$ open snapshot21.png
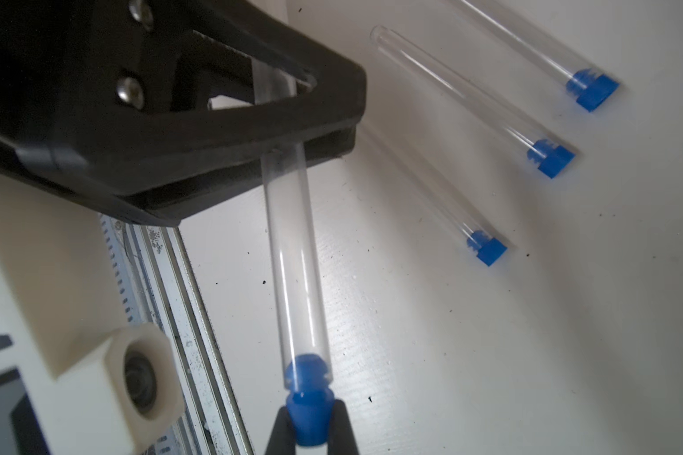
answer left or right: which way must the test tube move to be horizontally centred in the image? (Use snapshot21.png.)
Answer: left
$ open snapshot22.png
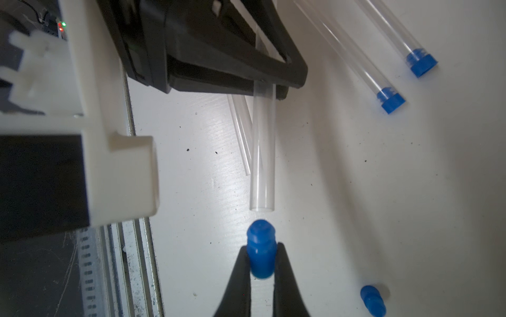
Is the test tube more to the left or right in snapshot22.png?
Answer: right
